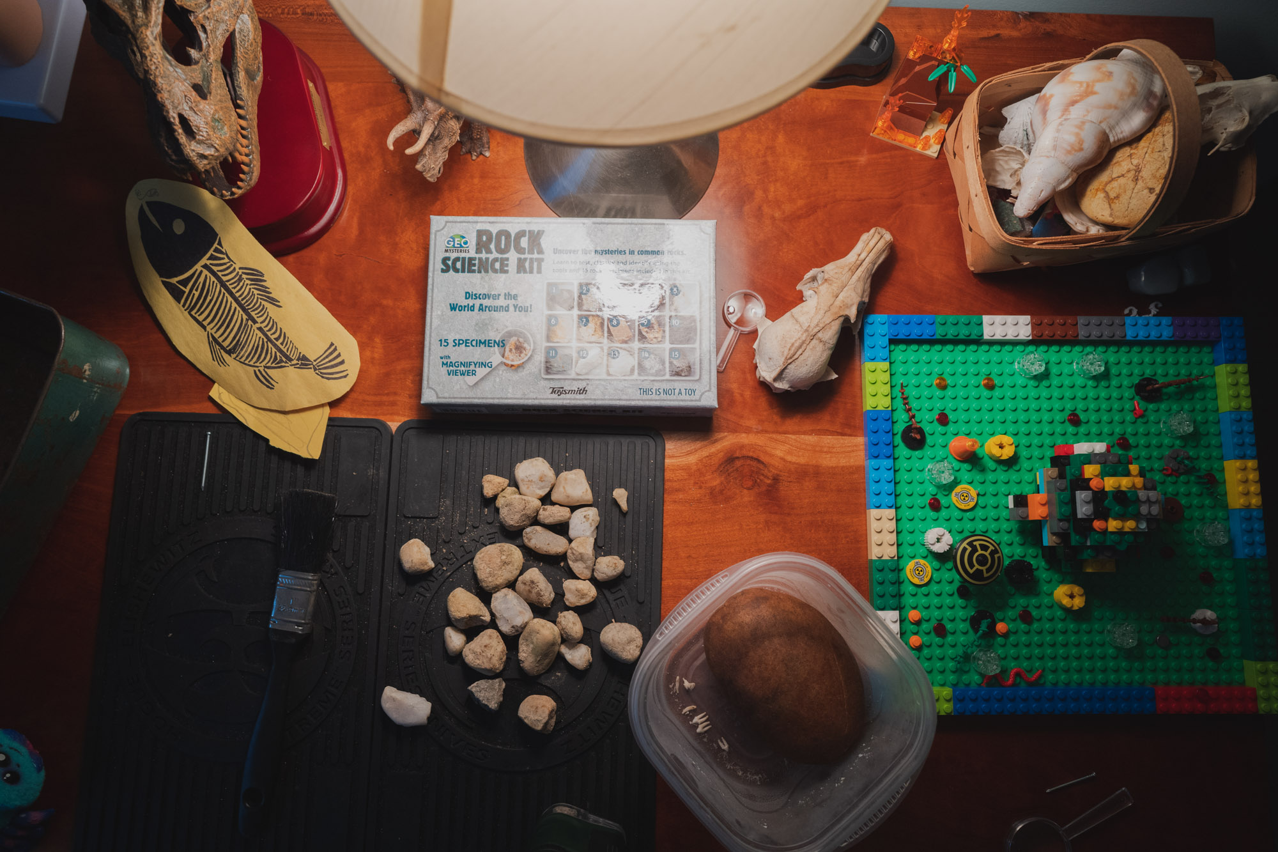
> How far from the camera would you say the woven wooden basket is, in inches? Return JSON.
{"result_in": 19.4}
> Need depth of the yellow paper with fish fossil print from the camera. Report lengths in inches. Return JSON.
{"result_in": 21.8}
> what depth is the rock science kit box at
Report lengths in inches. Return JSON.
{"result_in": 21.3}
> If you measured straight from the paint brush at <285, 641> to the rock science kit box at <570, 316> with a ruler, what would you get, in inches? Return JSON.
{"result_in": 10.6}
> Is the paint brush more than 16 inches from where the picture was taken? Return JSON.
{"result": true}
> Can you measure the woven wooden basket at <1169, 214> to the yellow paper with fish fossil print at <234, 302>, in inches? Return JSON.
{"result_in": 22.7}
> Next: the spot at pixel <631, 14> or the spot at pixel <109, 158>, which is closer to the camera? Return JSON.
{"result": "spot at pixel <631, 14>"}
